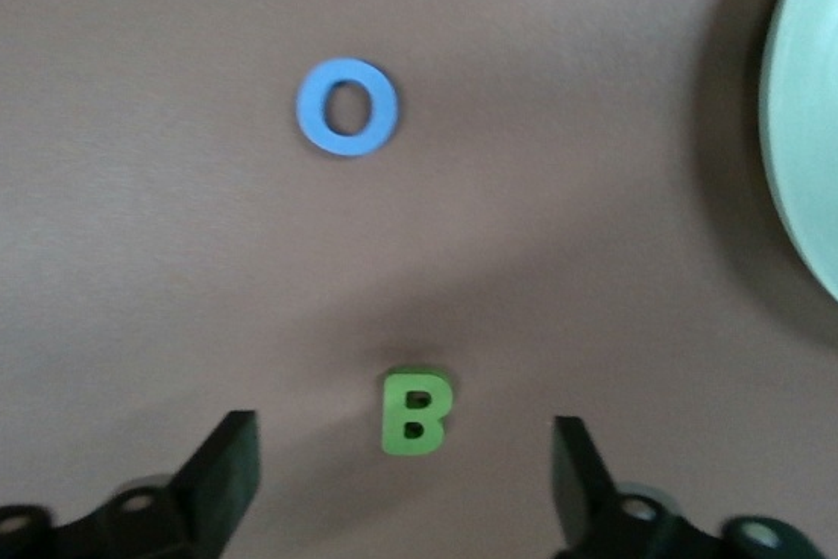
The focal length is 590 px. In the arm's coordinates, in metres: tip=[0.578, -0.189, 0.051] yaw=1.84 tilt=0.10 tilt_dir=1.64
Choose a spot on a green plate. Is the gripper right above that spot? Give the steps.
Green plate: pixel (832, 116)
Going straight down, the gripper lands at: (399, 382)
Gap right in the image ~ 0.167 m
Gap up in the image ~ 0.095 m
Image right, in the arm's axes = (cos(yaw), sin(yaw)) = (cos(1.84), sin(1.84)) = (-0.266, 0.964)
Image up, in the arm's axes = (-sin(yaw), cos(yaw)) = (-0.964, -0.266)
Move = gap right * image right + gap up * image up = 0.167 * (-0.266, 0.964) + 0.095 * (-0.964, -0.266) = (-0.136, 0.136) m
New position = tip + move = (0.578, -0.189) + (-0.136, 0.136) = (0.442, -0.053) m
Length of the move = sqrt((-0.136)**2 + 0.136**2) = 0.192 m
Lined up (within 0.02 m)? 0.192 >= 0.02, so no
